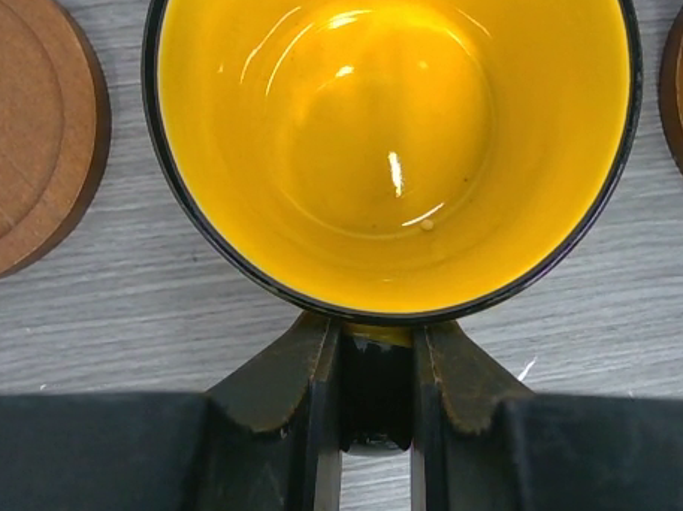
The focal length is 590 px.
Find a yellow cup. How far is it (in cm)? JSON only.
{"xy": [392, 57], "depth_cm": 13.1}
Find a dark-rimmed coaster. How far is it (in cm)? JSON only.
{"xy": [3, 82], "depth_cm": 18.2}
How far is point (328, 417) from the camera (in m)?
0.081
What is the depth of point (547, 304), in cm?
20.0
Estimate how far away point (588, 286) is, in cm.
20.0
